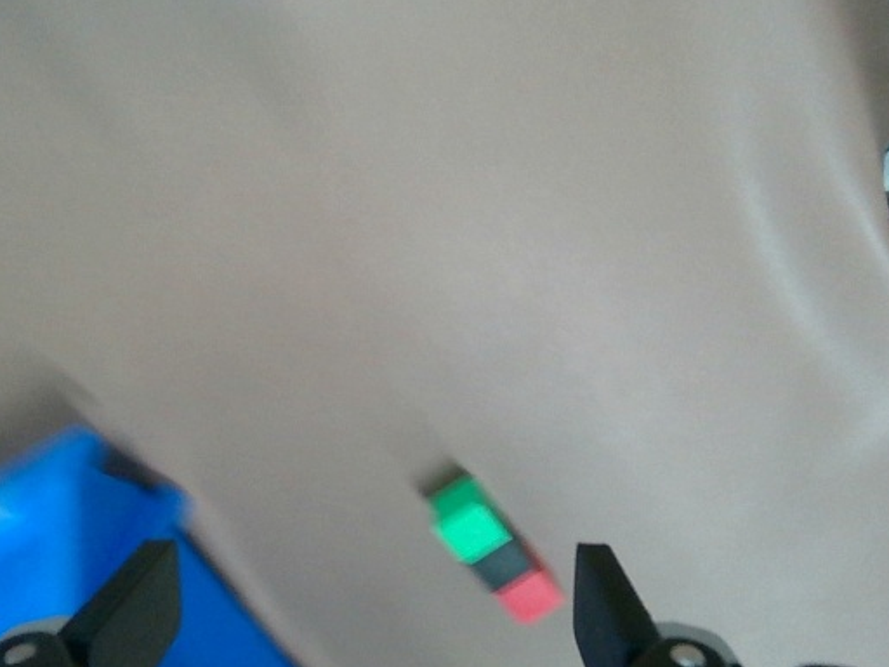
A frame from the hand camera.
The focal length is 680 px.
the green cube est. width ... 4 centimetres.
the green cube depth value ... 45 centimetres.
